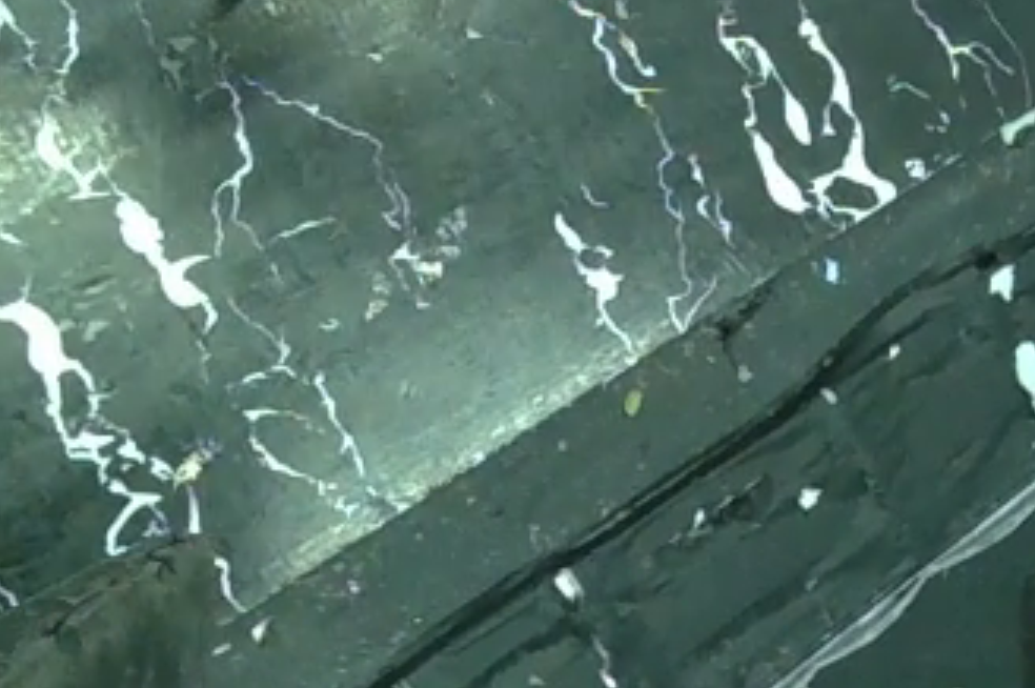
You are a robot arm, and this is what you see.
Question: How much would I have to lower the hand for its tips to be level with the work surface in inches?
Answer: 7.9 in

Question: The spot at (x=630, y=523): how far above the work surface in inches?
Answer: 0.0 in

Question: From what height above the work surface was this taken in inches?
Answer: 13.3 in

